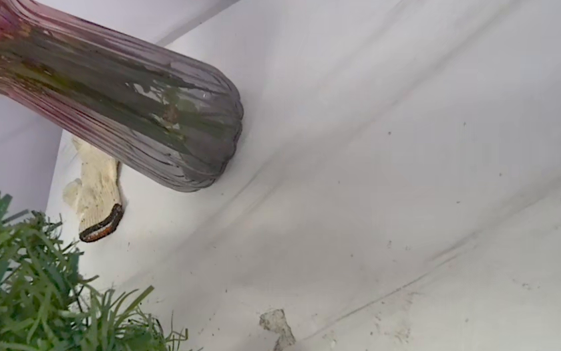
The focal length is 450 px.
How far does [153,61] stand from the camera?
33.8 centimetres

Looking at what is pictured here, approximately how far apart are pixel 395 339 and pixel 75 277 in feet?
0.55

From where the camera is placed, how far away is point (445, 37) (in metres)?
0.28

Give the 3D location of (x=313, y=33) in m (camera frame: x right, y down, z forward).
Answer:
(0.020, -0.097, 0.359)

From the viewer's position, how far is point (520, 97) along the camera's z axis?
0.24m

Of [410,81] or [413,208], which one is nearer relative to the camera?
[413,208]

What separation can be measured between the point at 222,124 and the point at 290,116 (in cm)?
5.7

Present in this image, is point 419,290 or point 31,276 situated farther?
point 419,290

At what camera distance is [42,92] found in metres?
0.29

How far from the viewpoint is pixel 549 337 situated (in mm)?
202

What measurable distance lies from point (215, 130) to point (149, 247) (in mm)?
144

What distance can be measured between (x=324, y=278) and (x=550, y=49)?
0.512ft

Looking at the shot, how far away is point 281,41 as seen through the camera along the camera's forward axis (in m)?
0.38

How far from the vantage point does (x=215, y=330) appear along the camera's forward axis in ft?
1.10

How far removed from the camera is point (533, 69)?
9.65 inches

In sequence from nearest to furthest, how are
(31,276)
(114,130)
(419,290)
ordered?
(31,276)
(419,290)
(114,130)

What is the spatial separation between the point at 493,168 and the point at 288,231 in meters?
0.13

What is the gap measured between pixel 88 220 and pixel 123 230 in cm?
6.5

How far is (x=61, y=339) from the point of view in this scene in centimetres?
13.3

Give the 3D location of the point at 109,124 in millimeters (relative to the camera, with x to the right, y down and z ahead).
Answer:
(-127, -34, 321)

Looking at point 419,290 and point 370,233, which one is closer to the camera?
point 419,290

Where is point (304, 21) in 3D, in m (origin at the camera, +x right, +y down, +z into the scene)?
(0.014, -0.109, 0.371)

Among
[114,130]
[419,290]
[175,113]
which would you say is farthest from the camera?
[175,113]
